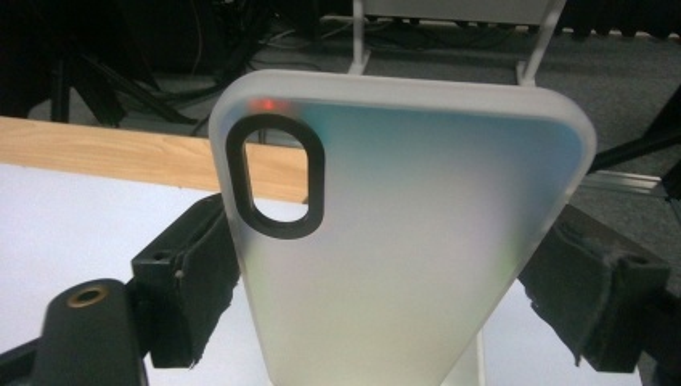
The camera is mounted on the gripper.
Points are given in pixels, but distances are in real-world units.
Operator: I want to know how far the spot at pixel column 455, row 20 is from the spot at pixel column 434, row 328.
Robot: about 1.627 metres
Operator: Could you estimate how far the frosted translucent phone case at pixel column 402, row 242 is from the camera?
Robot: about 0.075 metres
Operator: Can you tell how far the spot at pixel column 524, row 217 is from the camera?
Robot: about 0.069 metres
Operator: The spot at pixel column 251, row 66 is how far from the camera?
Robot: about 1.750 metres
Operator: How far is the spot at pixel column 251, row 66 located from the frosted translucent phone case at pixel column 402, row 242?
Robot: about 1.851 metres
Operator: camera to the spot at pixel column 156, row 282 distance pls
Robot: about 0.064 metres
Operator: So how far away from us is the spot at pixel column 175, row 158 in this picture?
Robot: about 0.427 metres
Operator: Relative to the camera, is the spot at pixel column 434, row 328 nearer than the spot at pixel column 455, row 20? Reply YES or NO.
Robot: YES
